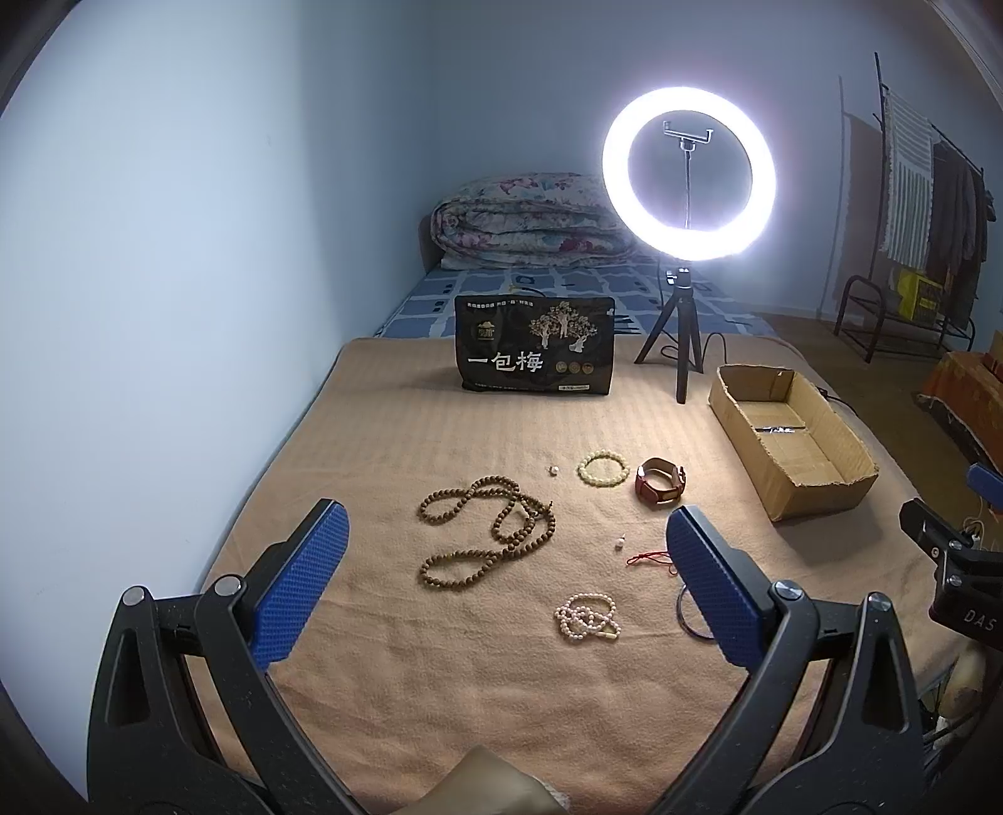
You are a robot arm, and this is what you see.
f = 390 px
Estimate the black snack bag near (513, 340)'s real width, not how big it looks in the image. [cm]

14.1

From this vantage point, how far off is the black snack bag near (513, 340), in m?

0.573

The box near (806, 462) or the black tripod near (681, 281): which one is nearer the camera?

box

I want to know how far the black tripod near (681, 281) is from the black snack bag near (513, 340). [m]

0.278

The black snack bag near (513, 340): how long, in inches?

9.3

